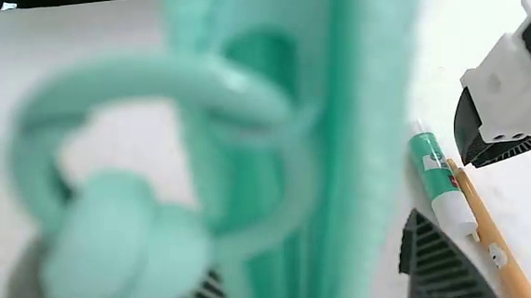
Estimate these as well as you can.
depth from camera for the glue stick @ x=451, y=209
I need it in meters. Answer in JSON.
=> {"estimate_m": 0.223}
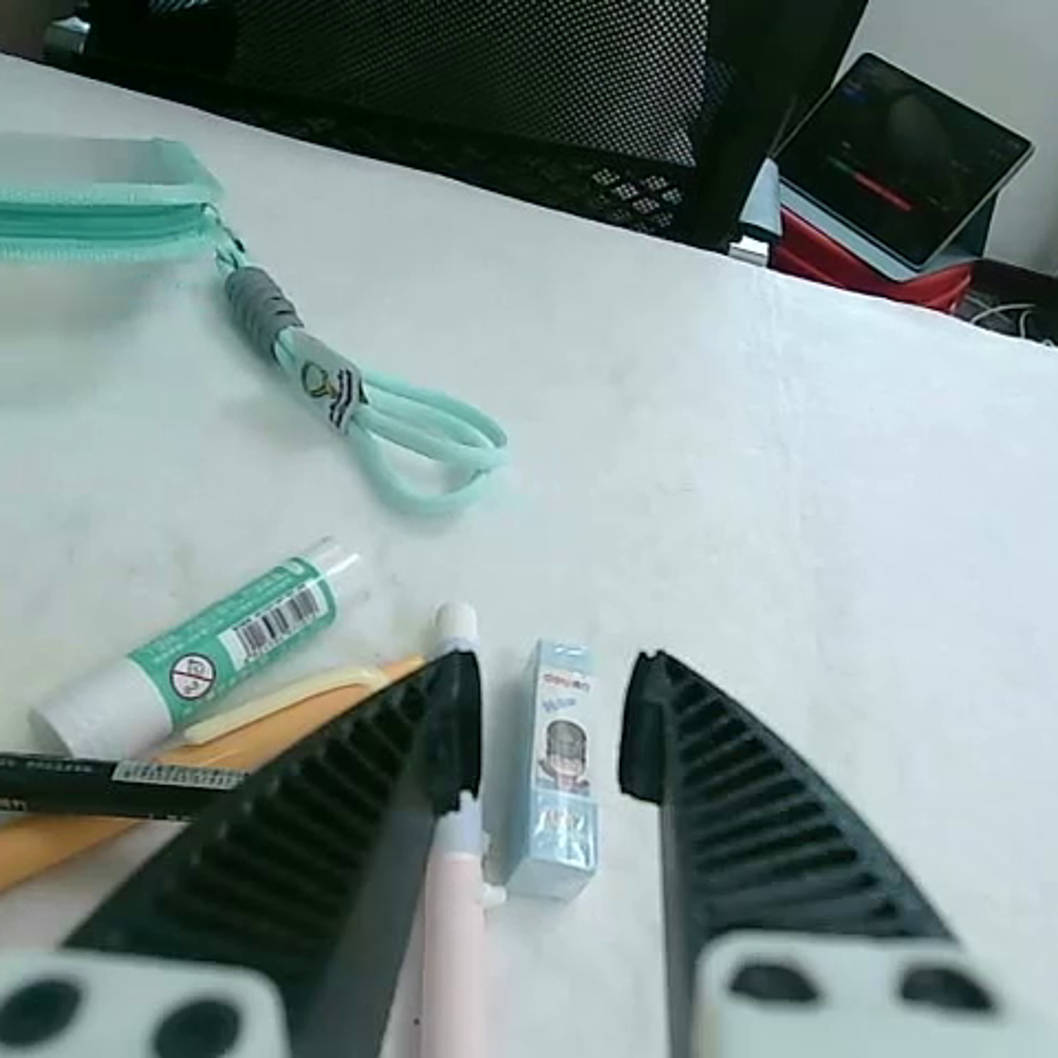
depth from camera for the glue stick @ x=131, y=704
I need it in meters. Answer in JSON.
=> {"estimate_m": 0.206}
